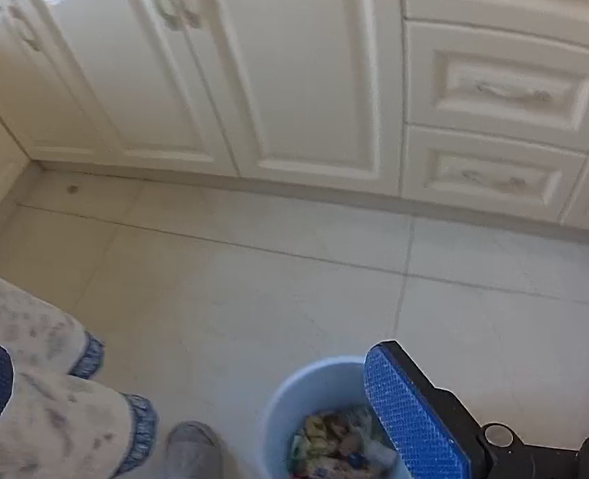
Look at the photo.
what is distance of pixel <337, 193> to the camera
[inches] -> 39.8 in
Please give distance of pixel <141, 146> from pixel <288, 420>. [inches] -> 30.2 in
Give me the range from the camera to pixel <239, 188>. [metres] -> 1.089 m
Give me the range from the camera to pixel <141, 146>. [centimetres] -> 103.4 cm
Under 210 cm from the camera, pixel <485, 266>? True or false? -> True
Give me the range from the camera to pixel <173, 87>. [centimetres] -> 82.7 cm
